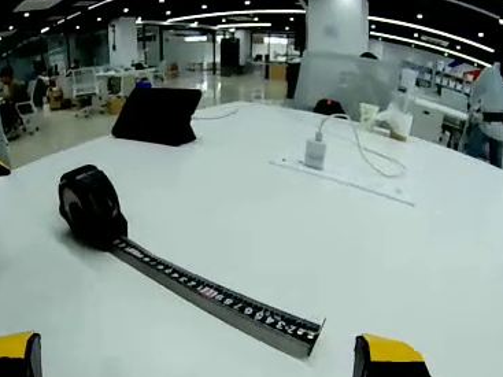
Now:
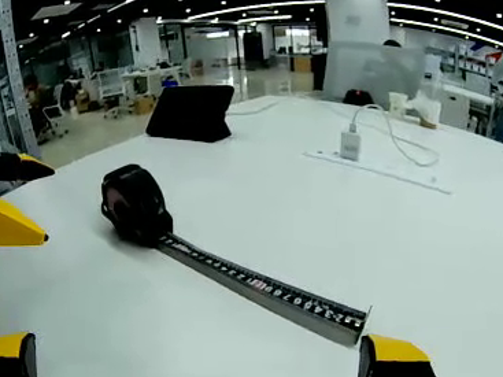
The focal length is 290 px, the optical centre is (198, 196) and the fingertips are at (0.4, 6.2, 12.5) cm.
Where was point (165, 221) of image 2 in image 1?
[119, 224]
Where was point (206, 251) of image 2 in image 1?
[158, 256]
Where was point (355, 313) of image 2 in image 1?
[308, 325]
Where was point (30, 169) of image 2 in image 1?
out of view
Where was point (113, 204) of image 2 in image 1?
[68, 205]
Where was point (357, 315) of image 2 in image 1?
[310, 328]
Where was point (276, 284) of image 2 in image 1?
[227, 293]
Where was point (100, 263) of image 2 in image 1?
[54, 265]
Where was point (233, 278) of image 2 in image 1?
[184, 285]
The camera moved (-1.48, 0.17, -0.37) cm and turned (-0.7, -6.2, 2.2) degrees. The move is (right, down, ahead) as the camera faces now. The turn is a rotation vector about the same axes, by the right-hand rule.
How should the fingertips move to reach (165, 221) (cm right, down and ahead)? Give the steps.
Match in image 1: (119, 224)
Lens distortion: too large to triangulate
Depth ≈ 33.3 cm
Right of the camera = (x − centre x) × depth ÷ focal length = (165 − 198) × 33.3 ÷ 290 = -3.8 cm
Down from the camera = (y − centre y) × depth ÷ focal length = (221 − 196) × 33.3 ÷ 290 = 2.9 cm
Offset = (right, down, depth) − fingertips = (-3.8, 2.9, 33.3) − (0.4, 6.2, 12.5) = (-4.2, -3.3, 20.8) cm
Would closing now pinch that exact spot? no
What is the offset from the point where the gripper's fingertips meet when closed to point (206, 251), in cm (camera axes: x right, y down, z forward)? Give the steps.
Match in image 1: (158, 256)
Lens distortion: small
With the camera's turn undone = (158, 256) rotated by (0.7, 6.2, -2.2) degrees = (192, 253)
Shift in x = 192 − 206 = -14 px
Pixels from centre = 192 − 198 = -6 px
Depth = (focal length × move right − pixels from centre × move ahead) ÷ shift = (290 × (-1.48) − (-6) × (-0.37)) ÷ (-14) = (-429.2 − 2.22) ÷ (-14) = -431.42 ÷ (-14) = 30.8 cm
Right of the camera = (x − centre x) × depth ÷ focal length = (206 − 198) × 30.8 ÷ 290 = 0.8 cm
Down from the camera = (y − centre y) × depth ÷ focal length = (251 − 196) × 30.8 ÷ 290 = 5.8 cm
Offset = (right, down, depth) − fingertips = (0.8, 5.8, 30.8) − (0.4, 6.2, 12.5) = (0.4, -0.4, 18.3) cm
Would closing now pinch that exact spot? no
